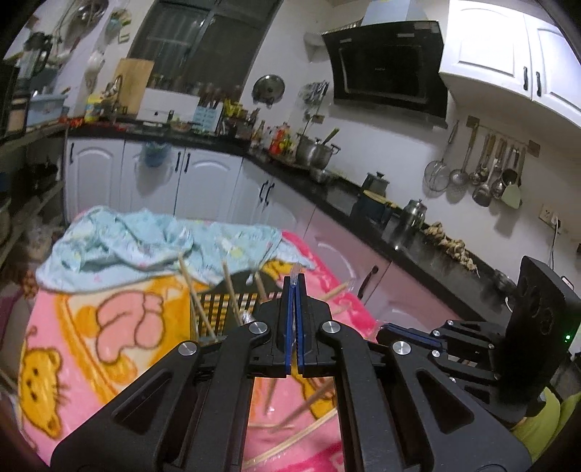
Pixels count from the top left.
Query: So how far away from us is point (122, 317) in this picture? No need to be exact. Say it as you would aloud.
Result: Thirty centimetres.
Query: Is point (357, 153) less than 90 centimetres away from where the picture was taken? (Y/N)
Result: N.
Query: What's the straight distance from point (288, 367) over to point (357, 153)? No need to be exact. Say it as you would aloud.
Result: One hundred fifty-one centimetres.
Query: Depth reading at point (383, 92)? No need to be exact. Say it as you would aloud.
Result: One hundred six centimetres.
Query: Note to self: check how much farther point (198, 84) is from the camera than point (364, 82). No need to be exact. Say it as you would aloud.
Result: Thirty-five centimetres.
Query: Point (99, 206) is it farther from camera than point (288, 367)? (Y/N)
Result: Y.
